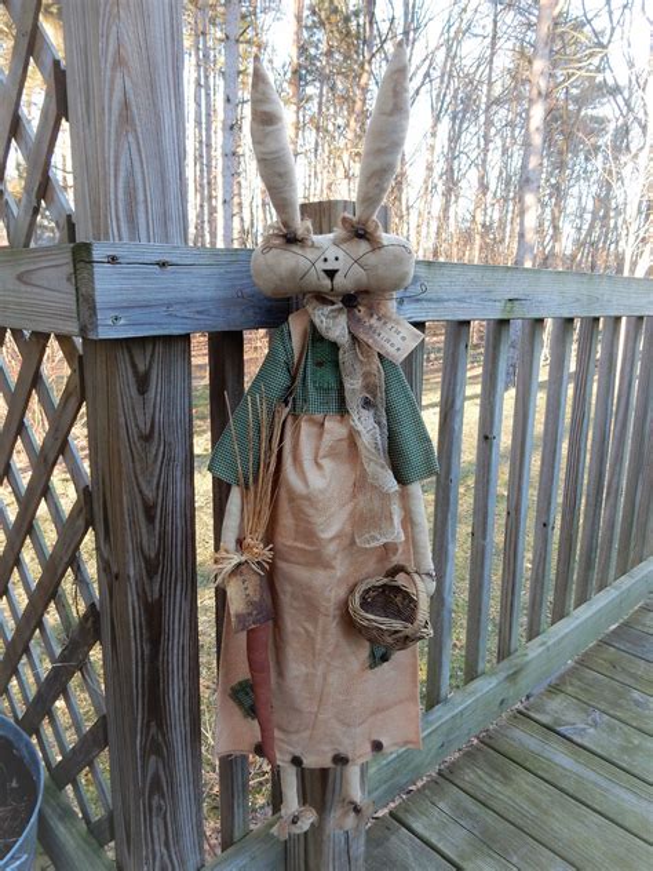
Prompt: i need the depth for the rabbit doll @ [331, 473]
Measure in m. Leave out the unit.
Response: 0.996

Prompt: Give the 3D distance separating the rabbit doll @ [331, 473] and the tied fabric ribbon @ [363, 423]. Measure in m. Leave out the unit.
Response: 0.074

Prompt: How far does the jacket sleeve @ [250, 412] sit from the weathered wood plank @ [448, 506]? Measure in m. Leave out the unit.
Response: 0.586

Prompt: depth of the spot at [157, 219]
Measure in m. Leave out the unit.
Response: 0.956

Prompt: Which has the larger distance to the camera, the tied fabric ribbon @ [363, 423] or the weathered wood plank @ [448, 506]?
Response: weathered wood plank

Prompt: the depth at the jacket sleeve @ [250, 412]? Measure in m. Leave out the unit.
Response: 0.996

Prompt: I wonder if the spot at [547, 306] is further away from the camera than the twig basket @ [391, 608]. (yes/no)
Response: Yes.

